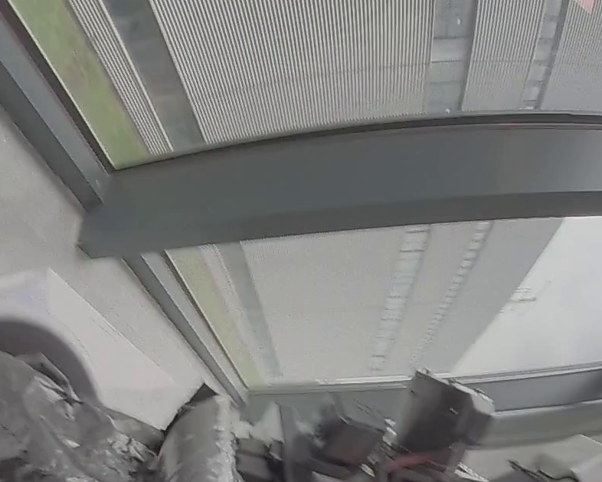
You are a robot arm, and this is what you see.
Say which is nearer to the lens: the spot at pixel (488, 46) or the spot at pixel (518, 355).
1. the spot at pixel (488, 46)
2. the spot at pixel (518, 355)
1.
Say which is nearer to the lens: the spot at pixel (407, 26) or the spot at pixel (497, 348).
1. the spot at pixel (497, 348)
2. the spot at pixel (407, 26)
2.
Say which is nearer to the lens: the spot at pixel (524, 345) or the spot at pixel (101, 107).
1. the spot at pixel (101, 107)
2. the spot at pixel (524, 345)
1.
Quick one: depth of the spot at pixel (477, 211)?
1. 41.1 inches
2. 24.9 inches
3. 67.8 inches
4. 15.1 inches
2.
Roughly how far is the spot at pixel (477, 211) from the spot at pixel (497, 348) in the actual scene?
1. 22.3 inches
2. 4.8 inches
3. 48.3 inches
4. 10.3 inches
3.
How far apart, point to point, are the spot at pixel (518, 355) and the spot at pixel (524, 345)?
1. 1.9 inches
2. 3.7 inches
2.
